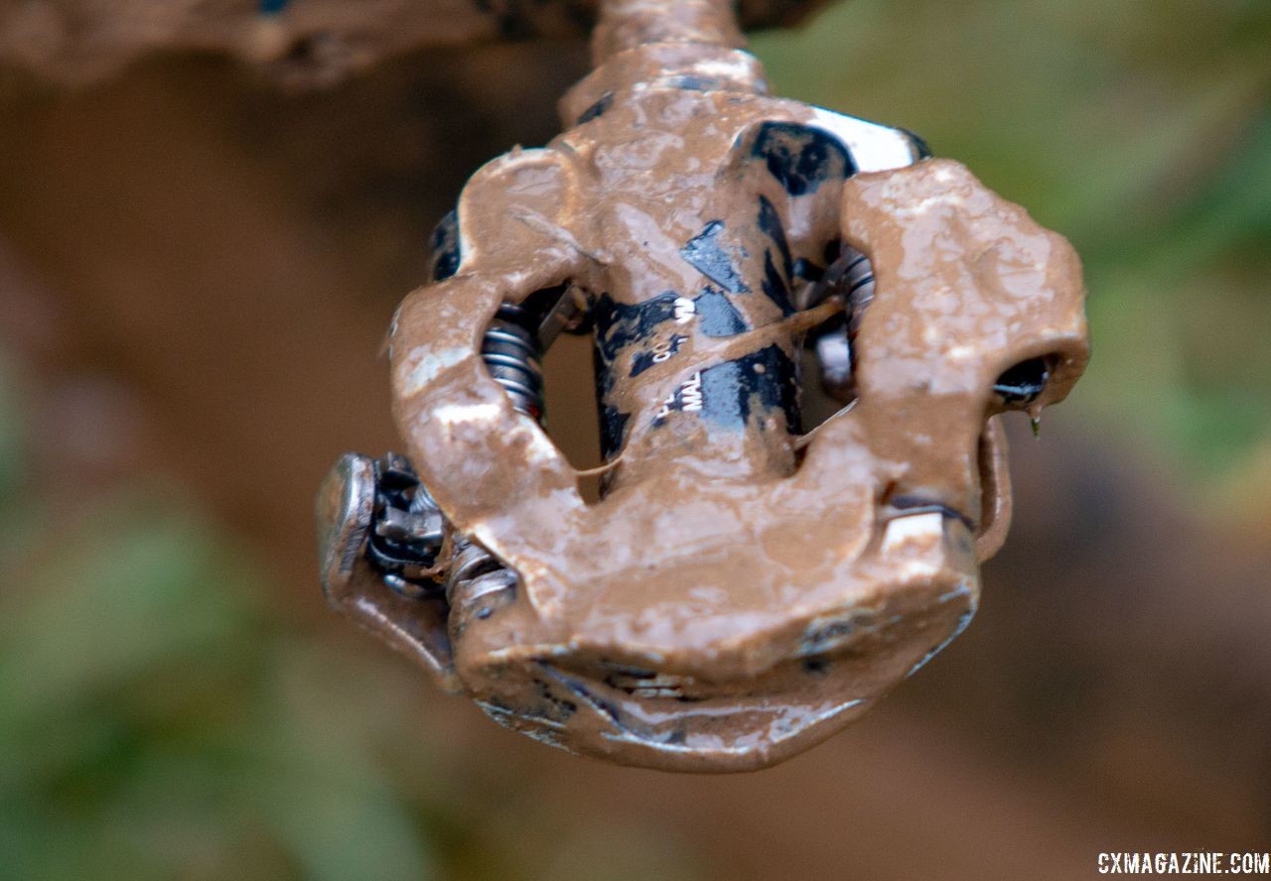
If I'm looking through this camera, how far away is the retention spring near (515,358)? I'd estimate 18.5cm.
